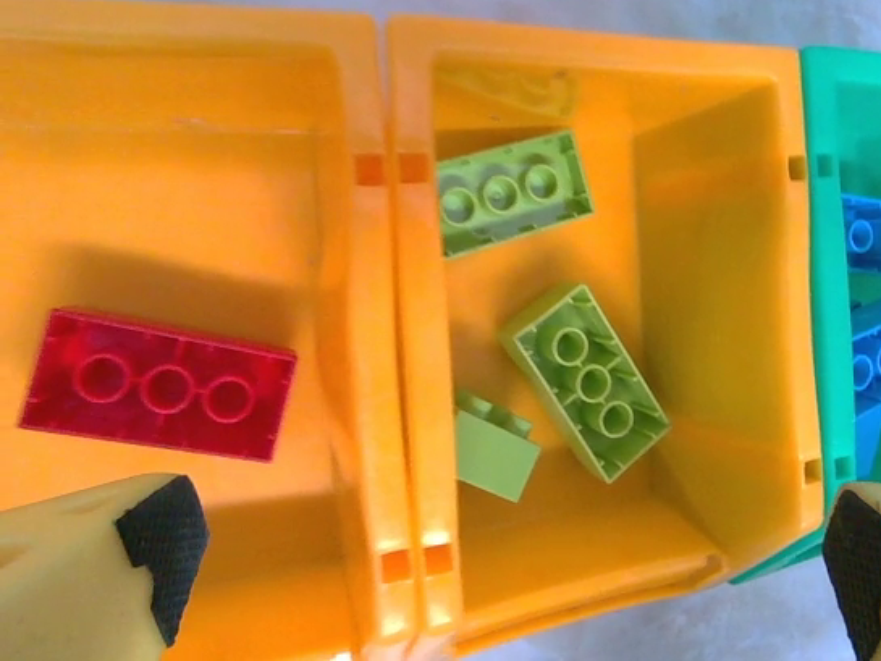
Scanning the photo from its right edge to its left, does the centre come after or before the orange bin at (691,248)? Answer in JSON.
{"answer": "after"}

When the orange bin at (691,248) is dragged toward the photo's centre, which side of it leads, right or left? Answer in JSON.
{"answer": "left"}

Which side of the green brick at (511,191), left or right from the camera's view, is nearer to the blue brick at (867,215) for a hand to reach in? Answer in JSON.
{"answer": "right"}

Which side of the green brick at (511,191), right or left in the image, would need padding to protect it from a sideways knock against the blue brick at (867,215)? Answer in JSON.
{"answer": "right"}

